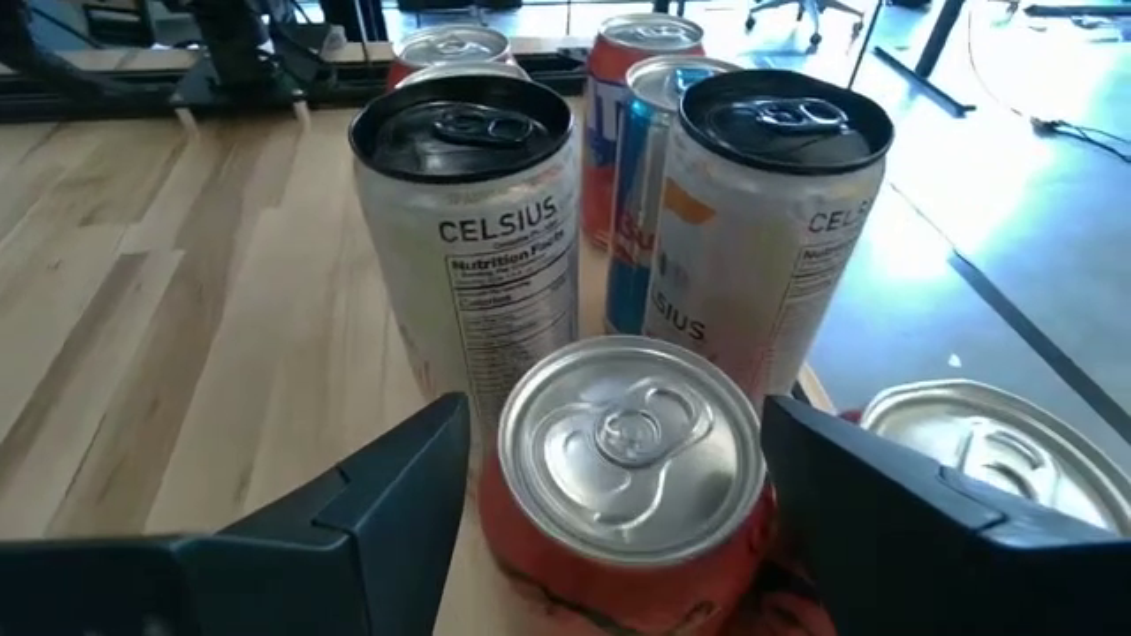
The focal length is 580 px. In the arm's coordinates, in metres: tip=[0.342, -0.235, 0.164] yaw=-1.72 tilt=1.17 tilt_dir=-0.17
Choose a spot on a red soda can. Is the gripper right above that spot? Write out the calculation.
Red soda can: at (638, 36)
Going straight down, the gripper lands: below the picture
Error right in the picture ≈ 0.018 m
Error up in the picture ≈ 0.233 m
Picture right, in the arm's axes = (cos(yaw), sin(yaw)) = (cos(-1.72), sin(-1.72)) = (-0.149, -0.989)
Picture up, in the arm's axes = (-sin(yaw), cos(yaw)) = (0.989, -0.149)
Move = error right × picture right + error up × picture up = 0.018 × (-0.149, -0.989) + 0.233 × (0.989, -0.149) = (0.228, -0.053) m
Goal = tip + move = (0.342, -0.235) + (0.228, -0.053) = (0.570, -0.288) m
Length of the move = √(0.228² + (-0.053)²) = 0.234 m
Lined up (within 0.02 m)? 0.234 ≥ 0.02, so no
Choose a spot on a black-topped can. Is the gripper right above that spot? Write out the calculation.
Black-topped can: at (780, 142)
Going straight down, the gripper lands: below the picture
Error right in the picture ≈ 0.036 m
Error up in the picture ≈ 0.063 m
Picture right, in the arm's axes = (cos(yaw), sin(yaw)) = (cos(-1.72), sin(-1.72)) = (-0.149, -0.989)
Picture up, in the arm's axes = (-sin(yaw), cos(yaw)) = (0.989, -0.149)
Move = error right × picture right + error up × picture up = 0.036 × (-0.149, -0.989) + 0.063 × (0.989, -0.149) = (0.057, -0.045) m
Goal = tip + move = (0.342, -0.235) + (0.057, -0.045) = (0.399, -0.280) m
Length of the move = √(0.057² + (-0.045)²) = 0.073 m
Lined up (within 0.02 m)? 0.073 ≥ 0.02, so no
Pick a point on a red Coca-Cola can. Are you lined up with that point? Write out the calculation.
Red Coca-Cola can: at (453, 43)
Going straight down, the gripper lands: below the picture
Error right in the picture ≈ -0.070 m
Error up in the picture ≈ 0.216 m
Picture right, in the arm's axes = (cos(yaw), sin(yaw)) = (cos(-1.72), sin(-1.72)) = (-0.149, -0.989)
Picture up, in the arm's axes = (-sin(yaw), cos(yaw)) = (0.989, -0.149)
Move = error right × picture right + error up × picture up = -0.070 × (-0.149, -0.989) + 0.216 × (0.989, -0.149) = (0.224, 0.037) m
Goal = tip + move = (0.342, -0.235) + (0.224, 0.037) = (0.566, -0.198) m
Length of the move = √(0.224² + 0.037²) = 0.227 m
Lined up (within 0.02 m)? 0.227 ≥ 0.02, so no
